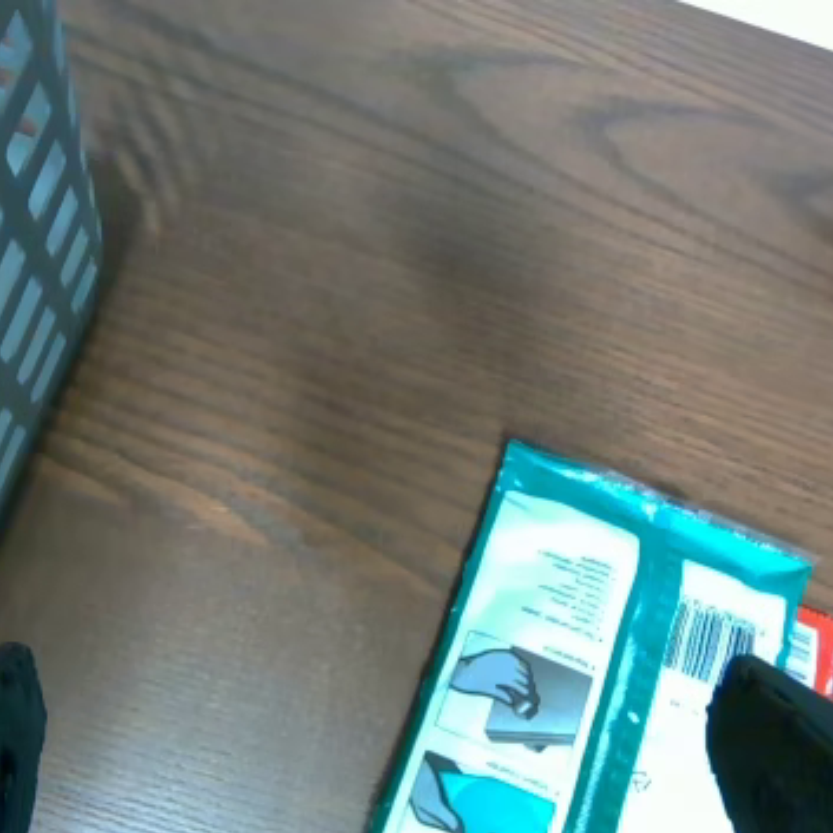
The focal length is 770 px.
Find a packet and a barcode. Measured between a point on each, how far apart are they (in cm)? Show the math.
Packet: at (626, 588), depth ≈ 30.8 cm
Barcode: at (709, 633), depth ≈ 30.6 cm
Offset in the image plane ≈ 3.8 cm
Depth offset = 30.8 - 30.6 = 0.2 cm
Distance = √(offset in the image plane² + depth offset²) = √(3.8² + 0.2²) = 3.8 cm
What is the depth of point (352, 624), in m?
0.31
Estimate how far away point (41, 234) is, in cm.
22.0
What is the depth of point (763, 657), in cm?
30.8
